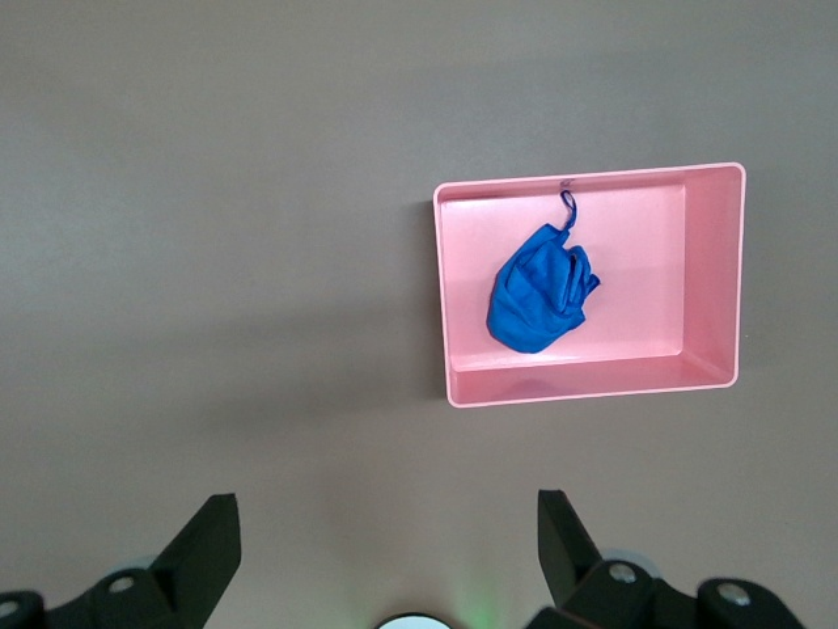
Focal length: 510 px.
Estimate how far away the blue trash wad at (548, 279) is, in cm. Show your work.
Actual size: about 10.4 cm
Opposite edges: (515, 252), (583, 307)
Apparent size = sqrt((583 - 515)^2 + (307 - 252)^2) = 87 px
Distance from the camera = focal length * actual size / apparent size = 510 * 10.4 / 87 = 61.0 cm
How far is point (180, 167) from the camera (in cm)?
60.4
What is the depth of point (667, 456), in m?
0.67
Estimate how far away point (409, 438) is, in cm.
66.9
